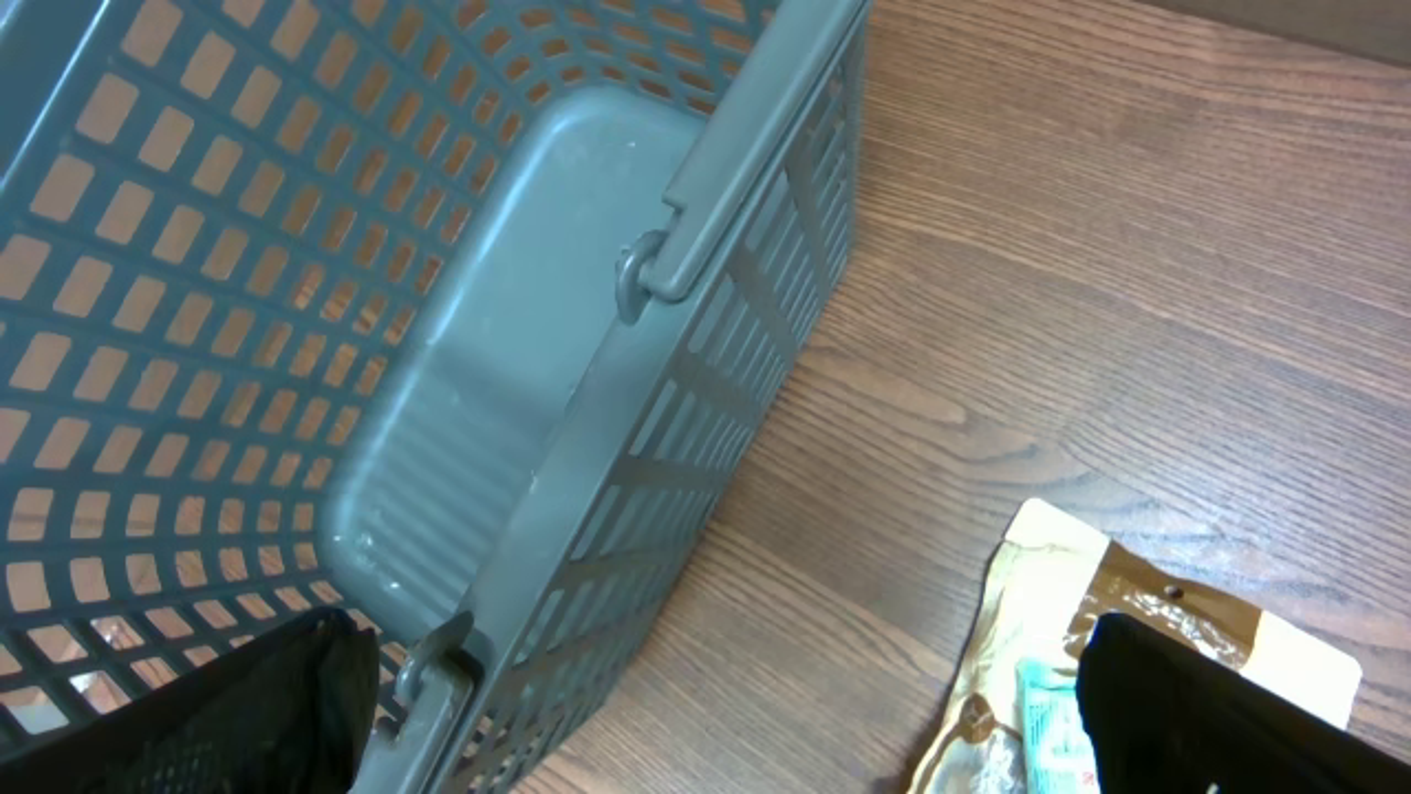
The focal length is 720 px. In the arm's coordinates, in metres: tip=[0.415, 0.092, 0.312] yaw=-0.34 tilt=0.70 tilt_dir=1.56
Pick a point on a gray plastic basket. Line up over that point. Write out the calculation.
Gray plastic basket: at (428, 241)
Spot straight below the gripper: (854, 572)
Offset right in the image ≈ -0.247 m
Offset up in the image ≈ 0.195 m
Image right, in the arm's axes = (cos(yaw), sin(yaw)) = (cos(-0.34), sin(-0.34)) = (0.943, -0.333)
Image up, in the arm's axes = (-sin(yaw), cos(yaw)) = (0.333, 0.943)
Move = offset right × image right + offset up × image up = -0.247 × (0.943, -0.333) + 0.195 × (0.333, 0.943) = (-0.168, 0.266) m
New position = tip + move = (0.415, 0.092) + (-0.168, 0.266) = (0.247, 0.358) m
Length of the move = √((-0.168)² + 0.266²) = 0.315 m
Already lined up (within 0.02 m)? 0.315 ≥ 0.02, so no
